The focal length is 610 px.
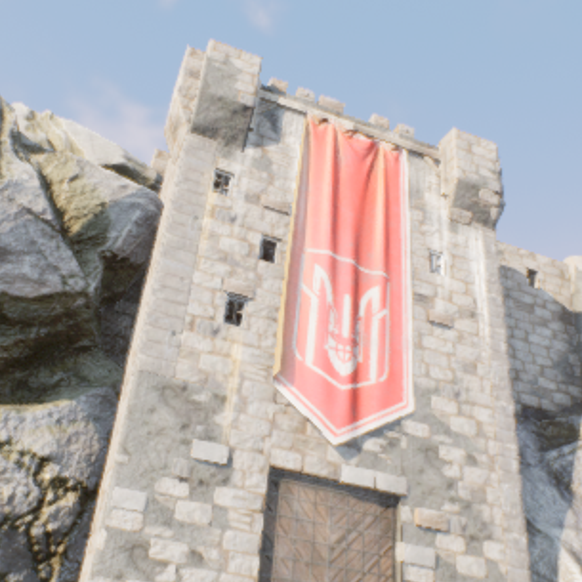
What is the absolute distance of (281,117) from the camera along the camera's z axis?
16707mm

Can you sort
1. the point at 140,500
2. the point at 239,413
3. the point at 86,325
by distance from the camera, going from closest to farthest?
the point at 140,500
the point at 239,413
the point at 86,325

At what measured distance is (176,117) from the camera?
51.9 feet

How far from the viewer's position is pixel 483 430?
1468cm

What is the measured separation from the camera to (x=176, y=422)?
11.8m

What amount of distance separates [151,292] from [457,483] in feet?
25.8

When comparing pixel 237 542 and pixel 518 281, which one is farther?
pixel 518 281

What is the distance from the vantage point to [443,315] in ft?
51.5

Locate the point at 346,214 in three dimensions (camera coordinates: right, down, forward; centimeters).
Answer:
(133, -192, 1574)

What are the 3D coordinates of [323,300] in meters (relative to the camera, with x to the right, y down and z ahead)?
(0.69, 0.23, 14.18)

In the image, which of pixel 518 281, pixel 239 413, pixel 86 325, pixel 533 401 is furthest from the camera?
pixel 518 281

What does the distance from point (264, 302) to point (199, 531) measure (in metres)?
5.12

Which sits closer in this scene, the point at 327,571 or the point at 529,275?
the point at 327,571

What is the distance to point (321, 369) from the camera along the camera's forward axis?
13.4m

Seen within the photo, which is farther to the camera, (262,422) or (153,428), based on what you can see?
(262,422)

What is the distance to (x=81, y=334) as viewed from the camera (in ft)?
46.3

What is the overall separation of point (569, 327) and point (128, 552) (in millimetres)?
17112

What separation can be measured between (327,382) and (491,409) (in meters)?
4.42

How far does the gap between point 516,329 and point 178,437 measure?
1332cm

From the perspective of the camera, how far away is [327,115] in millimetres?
17266

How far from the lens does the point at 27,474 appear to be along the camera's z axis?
37.5 feet

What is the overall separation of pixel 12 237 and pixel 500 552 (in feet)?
41.1

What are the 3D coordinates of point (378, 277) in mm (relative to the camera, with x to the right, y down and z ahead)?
(2084, -317, 15294)
